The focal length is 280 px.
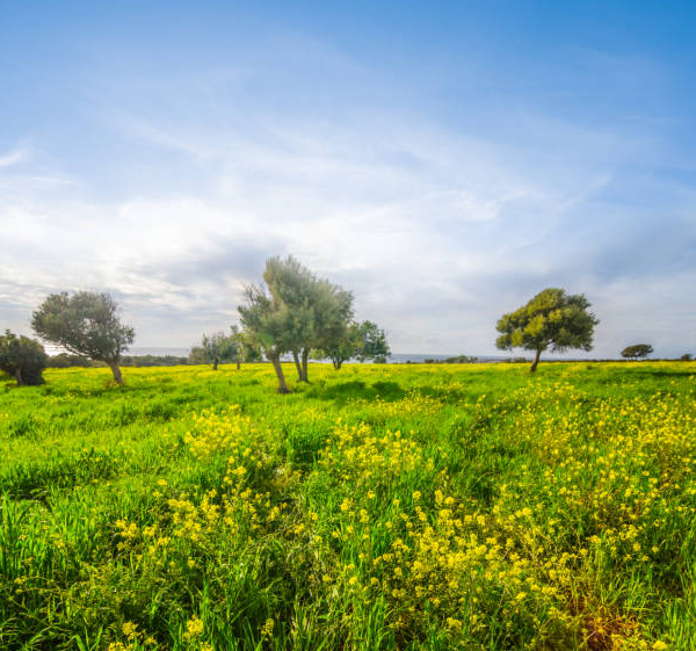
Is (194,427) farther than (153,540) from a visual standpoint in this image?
Yes

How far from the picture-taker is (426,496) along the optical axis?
421 centimetres

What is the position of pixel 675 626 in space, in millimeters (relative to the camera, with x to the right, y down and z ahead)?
(2871, 2647, 2420)

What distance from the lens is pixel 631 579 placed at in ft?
9.37

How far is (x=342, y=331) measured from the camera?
20.5 m

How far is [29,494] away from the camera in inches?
178

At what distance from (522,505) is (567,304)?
34.4 metres

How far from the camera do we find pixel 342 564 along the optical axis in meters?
2.79

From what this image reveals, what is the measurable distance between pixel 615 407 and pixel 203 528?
12.2 metres

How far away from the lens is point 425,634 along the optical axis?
244 centimetres

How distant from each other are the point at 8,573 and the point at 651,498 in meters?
7.38

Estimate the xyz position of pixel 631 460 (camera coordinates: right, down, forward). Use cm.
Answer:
(490, 235, 481)

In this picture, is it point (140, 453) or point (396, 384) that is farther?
point (396, 384)

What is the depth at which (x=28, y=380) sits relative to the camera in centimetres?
2909

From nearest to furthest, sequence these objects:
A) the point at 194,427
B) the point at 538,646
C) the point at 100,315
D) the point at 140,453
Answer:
1. the point at 538,646
2. the point at 140,453
3. the point at 194,427
4. the point at 100,315

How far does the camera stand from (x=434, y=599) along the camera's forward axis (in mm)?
2382

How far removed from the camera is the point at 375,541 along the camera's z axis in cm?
311

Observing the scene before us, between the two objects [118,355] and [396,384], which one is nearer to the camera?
[396,384]

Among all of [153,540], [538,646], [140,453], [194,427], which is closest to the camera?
[538,646]

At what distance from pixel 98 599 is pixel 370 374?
24299 mm

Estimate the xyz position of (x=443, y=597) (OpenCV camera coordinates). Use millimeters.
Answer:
(845, 2415, 2453)

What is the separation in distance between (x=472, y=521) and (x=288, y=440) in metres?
3.73

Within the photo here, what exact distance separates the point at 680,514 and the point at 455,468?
2.84 m
